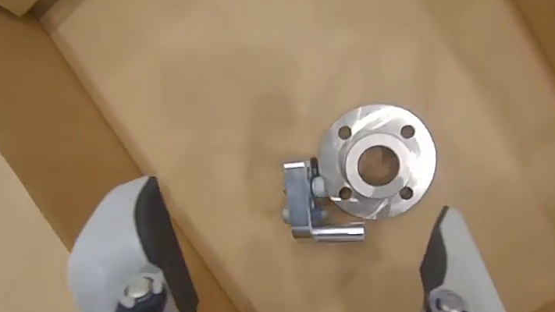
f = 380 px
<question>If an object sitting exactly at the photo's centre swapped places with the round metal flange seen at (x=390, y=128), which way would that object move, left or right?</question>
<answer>right</answer>
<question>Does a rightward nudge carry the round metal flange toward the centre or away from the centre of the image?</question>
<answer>away from the centre</answer>
